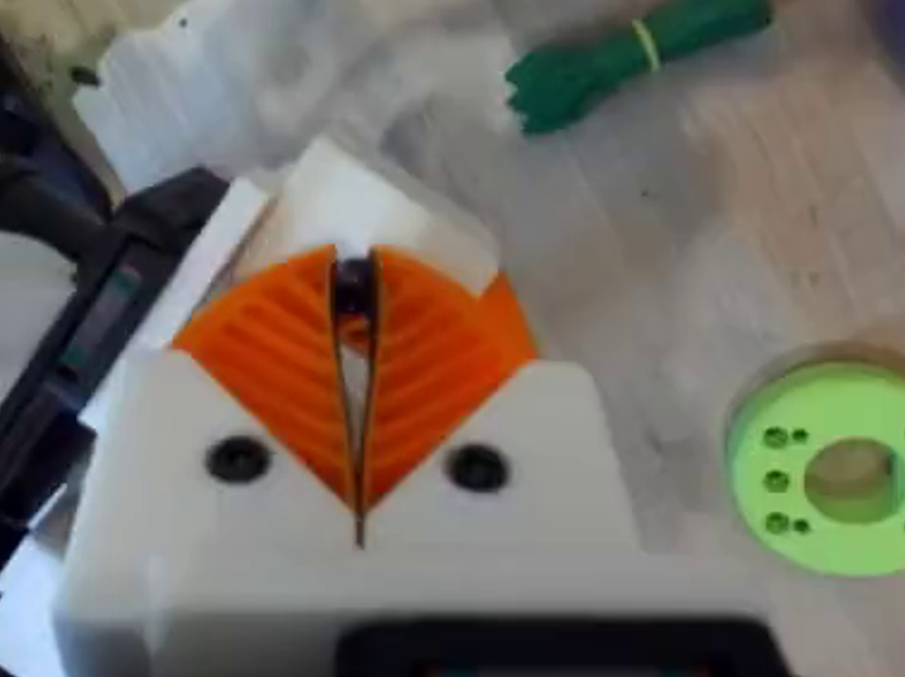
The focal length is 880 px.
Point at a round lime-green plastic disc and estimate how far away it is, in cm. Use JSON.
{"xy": [865, 532], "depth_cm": 34.6}
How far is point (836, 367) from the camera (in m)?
0.345
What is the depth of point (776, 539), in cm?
35.5
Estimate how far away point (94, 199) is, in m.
0.400
